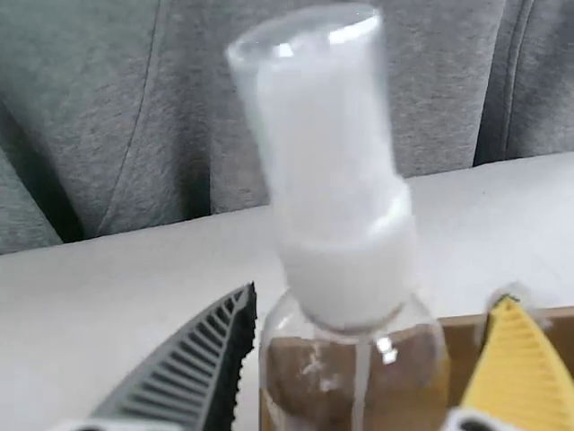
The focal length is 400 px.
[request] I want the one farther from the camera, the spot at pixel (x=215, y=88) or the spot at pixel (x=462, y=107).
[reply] The spot at pixel (x=462, y=107).
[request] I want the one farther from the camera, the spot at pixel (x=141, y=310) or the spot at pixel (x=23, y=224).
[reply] The spot at pixel (x=23, y=224).
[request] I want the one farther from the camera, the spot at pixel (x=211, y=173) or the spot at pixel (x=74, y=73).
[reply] The spot at pixel (x=211, y=173).
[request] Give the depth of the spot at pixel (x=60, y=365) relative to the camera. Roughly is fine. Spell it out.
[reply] Twenty-one centimetres.
